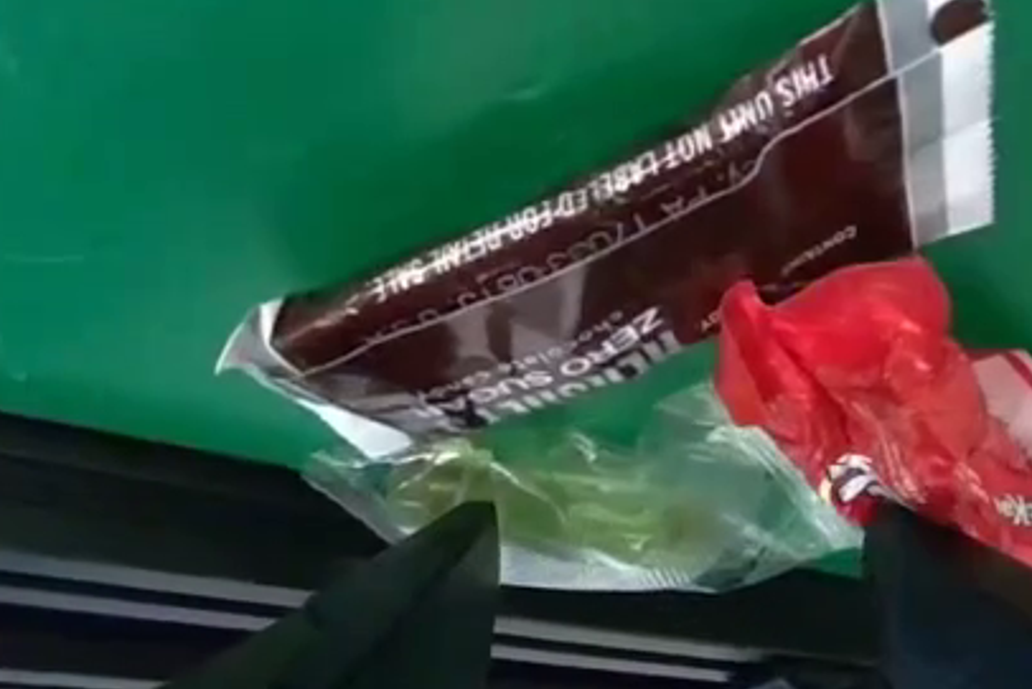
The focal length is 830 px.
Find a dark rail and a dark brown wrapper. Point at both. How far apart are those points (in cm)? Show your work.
Dark rail: pixel (108, 481), depth ≈ 10.7 cm
Dark brown wrapper: pixel (639, 219), depth ≈ 7.1 cm
Offset across the image ≈ 7.3 cm
Depth offset = 10.7 - 7.1 = 3.6 cm
Straight-line distance = √(offset across the image² + depth offset²) = √(7.3² + 3.6²) = 8.1 cm
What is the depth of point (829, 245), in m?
0.073
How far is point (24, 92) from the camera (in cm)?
6.4
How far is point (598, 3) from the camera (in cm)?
6.2
